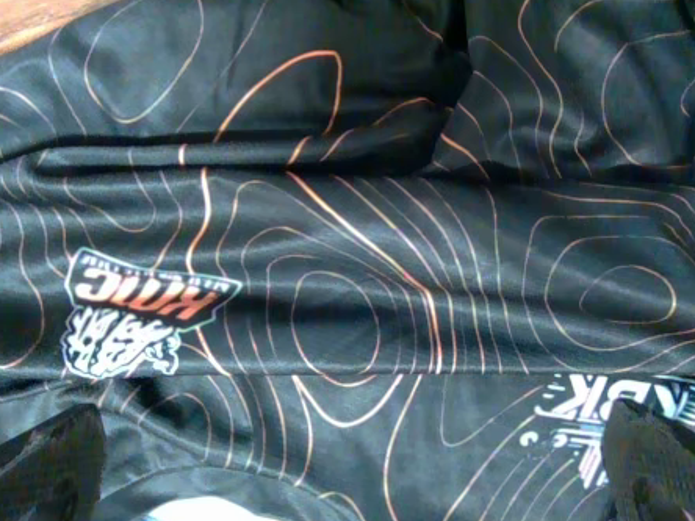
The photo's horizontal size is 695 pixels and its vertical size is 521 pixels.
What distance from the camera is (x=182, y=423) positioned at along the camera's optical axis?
0.728 feet

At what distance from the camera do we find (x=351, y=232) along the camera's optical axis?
0.21 m

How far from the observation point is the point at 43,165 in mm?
218

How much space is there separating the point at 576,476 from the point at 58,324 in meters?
0.23

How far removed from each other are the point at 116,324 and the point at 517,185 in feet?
0.57

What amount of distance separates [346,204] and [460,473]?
12.5cm

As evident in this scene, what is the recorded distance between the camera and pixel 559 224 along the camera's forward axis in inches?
8.08

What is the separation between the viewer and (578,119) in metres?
0.20

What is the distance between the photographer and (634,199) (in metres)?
0.20

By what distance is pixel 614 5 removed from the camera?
0.20m

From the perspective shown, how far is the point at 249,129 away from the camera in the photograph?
0.21 m

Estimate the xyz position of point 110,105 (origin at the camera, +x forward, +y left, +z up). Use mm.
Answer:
(214, 101, 66)

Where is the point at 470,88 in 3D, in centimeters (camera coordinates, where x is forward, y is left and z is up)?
(20.4, -5.0, 7.0)

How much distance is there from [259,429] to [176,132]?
13.2 cm

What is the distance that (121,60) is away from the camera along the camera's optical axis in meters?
0.21

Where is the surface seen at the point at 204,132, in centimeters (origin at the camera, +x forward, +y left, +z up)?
(21.3, 6.0, 5.4)

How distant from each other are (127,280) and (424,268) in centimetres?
12.7

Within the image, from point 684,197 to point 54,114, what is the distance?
0.867 feet
